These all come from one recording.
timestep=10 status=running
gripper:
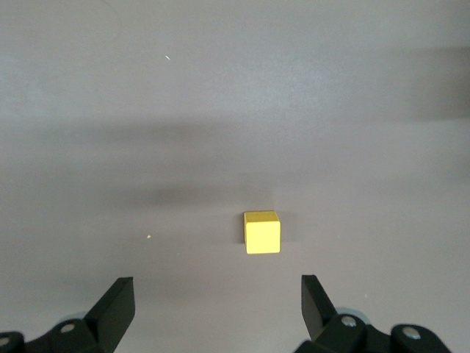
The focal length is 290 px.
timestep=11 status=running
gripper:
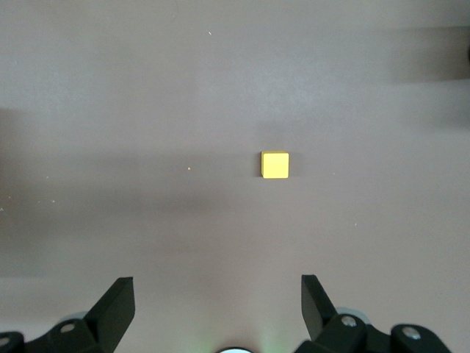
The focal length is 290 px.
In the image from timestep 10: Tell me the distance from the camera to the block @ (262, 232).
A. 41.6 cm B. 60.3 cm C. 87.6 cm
A

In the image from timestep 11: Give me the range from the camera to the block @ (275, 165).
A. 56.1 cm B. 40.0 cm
A

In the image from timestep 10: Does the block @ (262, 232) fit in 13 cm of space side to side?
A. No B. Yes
B

